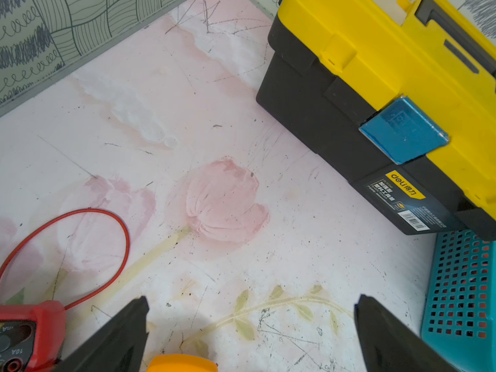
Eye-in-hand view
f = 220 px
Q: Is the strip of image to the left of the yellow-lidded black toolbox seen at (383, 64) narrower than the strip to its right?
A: no
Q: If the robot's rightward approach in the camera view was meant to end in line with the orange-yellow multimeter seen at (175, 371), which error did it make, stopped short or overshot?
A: overshot
